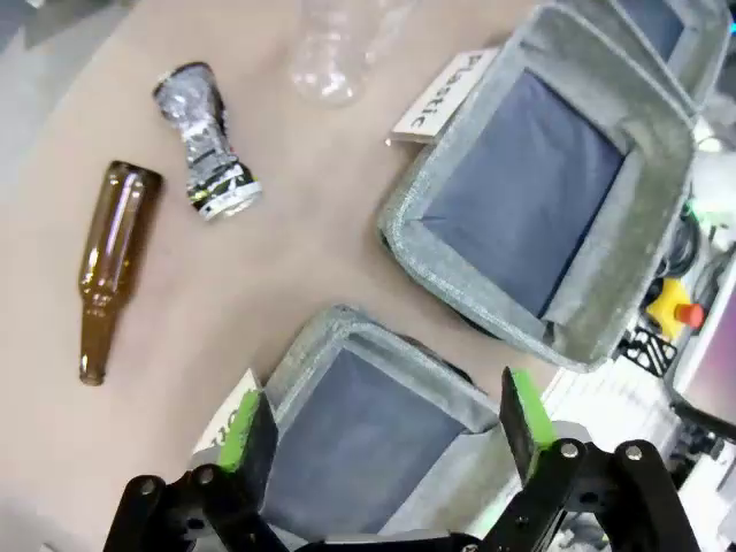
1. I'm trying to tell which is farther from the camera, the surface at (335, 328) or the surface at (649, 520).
the surface at (335, 328)
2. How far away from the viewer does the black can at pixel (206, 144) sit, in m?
0.30 m
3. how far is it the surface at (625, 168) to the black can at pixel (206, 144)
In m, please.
0.44 m
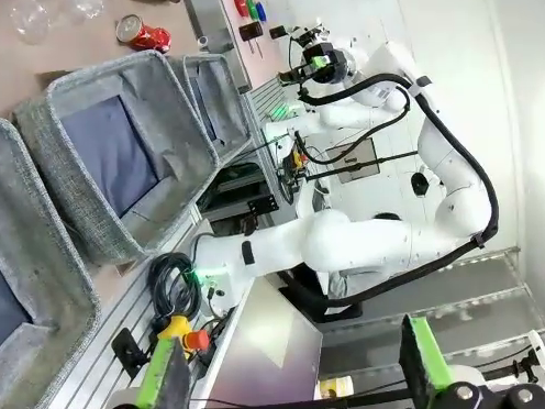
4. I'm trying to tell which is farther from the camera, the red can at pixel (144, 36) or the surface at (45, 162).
the red can at pixel (144, 36)
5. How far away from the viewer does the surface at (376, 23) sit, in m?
3.35 m
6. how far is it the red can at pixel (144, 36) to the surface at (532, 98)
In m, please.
3.48 m
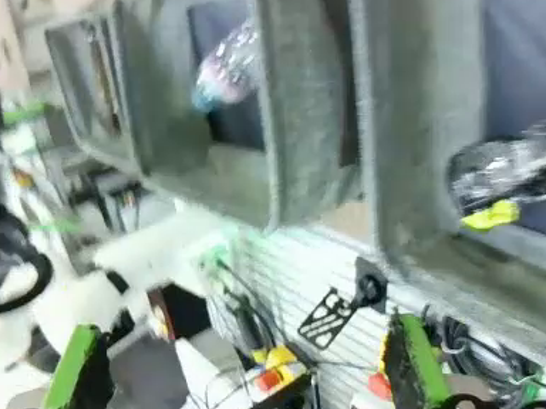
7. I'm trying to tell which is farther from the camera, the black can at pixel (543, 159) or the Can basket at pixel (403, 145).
the Can basket
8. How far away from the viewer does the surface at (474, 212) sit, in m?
0.30 m
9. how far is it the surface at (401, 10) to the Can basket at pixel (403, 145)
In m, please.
0.09 m
